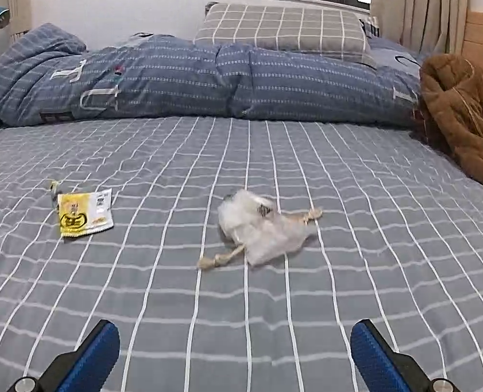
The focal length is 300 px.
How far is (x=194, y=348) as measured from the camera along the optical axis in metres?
0.212

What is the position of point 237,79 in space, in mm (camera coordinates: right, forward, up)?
(-11, 800, 334)

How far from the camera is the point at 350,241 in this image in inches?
13.99

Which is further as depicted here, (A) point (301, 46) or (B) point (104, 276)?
(A) point (301, 46)

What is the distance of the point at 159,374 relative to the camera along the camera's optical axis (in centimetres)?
18.8

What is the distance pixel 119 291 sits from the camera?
0.876 feet

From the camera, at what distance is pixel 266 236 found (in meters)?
0.319

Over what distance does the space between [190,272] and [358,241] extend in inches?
8.31

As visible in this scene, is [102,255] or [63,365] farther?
[102,255]

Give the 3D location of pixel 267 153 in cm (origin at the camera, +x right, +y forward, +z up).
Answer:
(5.3, 61.9, 9.0)

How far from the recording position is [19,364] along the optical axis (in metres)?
0.175

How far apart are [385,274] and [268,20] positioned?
3.283ft

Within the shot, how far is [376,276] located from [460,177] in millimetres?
500

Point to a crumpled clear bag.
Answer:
[263, 228]

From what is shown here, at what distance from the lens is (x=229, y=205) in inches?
13.63

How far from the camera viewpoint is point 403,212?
41.6 cm

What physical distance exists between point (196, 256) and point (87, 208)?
193 mm

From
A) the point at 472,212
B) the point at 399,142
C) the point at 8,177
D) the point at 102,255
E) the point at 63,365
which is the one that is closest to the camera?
the point at 63,365
